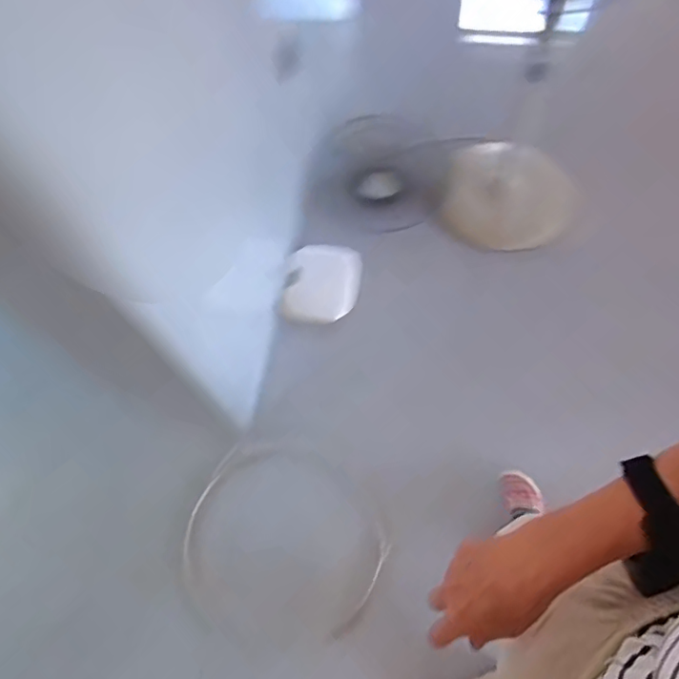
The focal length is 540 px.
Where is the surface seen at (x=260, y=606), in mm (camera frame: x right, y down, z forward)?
(-191, 648, 1318)

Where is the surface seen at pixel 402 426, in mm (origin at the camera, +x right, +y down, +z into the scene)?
(164, 225, 1398)

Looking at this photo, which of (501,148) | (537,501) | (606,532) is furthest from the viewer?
(501,148)

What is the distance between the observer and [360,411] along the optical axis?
1.441 meters

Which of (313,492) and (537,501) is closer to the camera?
(537,501)

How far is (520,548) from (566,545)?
3.2 centimetres

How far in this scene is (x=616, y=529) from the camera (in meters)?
0.365

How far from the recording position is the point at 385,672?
125.2 centimetres

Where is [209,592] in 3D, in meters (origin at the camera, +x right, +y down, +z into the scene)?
(-0.315, 0.613, 1.313)

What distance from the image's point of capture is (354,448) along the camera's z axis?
1432 mm

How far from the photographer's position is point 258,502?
4.591 ft

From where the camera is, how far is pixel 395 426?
1.407 metres

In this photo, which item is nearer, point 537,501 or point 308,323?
point 537,501

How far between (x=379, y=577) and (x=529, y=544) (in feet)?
3.418

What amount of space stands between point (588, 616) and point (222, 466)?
3.654 ft

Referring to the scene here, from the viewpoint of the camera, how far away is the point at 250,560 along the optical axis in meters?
1.350

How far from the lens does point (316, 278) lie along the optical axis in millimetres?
1542

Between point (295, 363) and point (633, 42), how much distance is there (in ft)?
3.979

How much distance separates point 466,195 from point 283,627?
4.453ft

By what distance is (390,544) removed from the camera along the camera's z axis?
53.25 inches

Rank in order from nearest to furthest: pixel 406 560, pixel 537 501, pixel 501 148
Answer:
pixel 537 501 < pixel 406 560 < pixel 501 148

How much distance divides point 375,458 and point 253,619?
19.11 inches

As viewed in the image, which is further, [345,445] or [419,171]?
[419,171]
